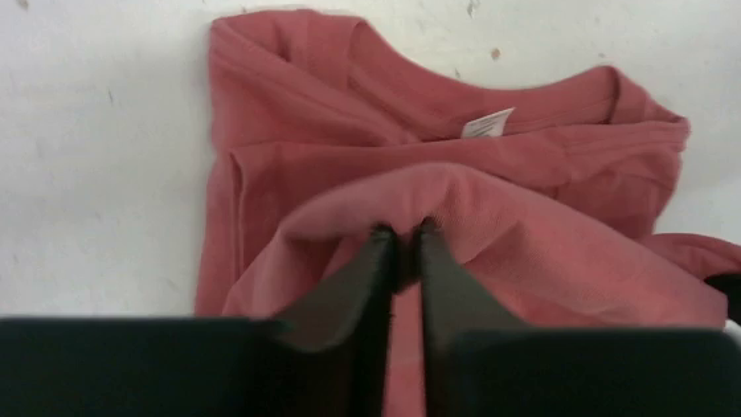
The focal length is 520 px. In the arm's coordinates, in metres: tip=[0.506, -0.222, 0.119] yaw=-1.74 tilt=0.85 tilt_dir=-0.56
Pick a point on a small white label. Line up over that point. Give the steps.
Small white label: pixel (490, 126)
Where the gripper would land: (403, 252)
Offset right in the image: about 0.079 m
Offset up in the image: about 0.037 m
Image right, in the arm's axes = (cos(yaw), sin(yaw)) = (cos(-1.74), sin(-1.74)) = (-0.168, -0.986)
Image up, in the arm's axes = (-sin(yaw), cos(yaw)) = (0.986, -0.168)
Move = offset right * image right + offset up * image up = 0.079 * (-0.168, -0.986) + 0.037 * (0.986, -0.168) = (0.023, -0.084) m
New position = tip + move = (0.506, -0.222) + (0.023, -0.084) = (0.529, -0.306) m
Length of the move = sqrt(0.023^2 + (-0.084)^2) = 0.087 m
Lined up before moving (within 0.02 m)? 0.087 >= 0.02, so no
